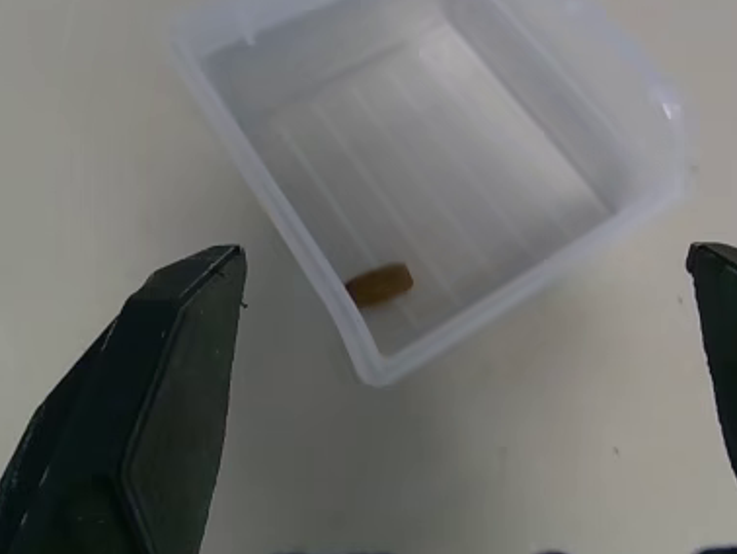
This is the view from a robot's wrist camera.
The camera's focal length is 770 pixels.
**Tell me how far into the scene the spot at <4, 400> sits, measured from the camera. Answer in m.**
0.210 meters

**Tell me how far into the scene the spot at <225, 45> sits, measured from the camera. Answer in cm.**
24.1 centimeters

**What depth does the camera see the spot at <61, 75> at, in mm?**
258 millimeters

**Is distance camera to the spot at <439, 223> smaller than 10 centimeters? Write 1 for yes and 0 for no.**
0

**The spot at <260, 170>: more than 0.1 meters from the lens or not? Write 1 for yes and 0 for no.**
1

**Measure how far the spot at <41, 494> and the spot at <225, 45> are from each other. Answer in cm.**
18.9 centimeters

